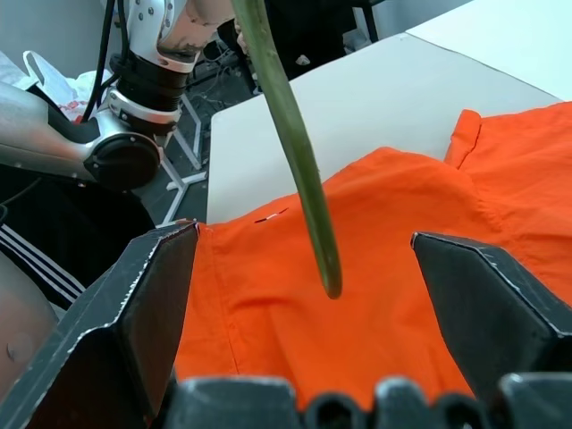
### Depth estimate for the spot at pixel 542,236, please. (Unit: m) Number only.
0.229

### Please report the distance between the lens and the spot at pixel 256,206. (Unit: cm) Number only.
40.2

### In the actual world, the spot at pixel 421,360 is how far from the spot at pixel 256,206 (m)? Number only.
0.246

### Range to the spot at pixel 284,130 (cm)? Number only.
8.3

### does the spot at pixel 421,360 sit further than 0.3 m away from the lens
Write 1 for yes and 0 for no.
0

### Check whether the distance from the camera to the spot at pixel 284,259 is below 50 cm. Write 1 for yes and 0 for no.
1

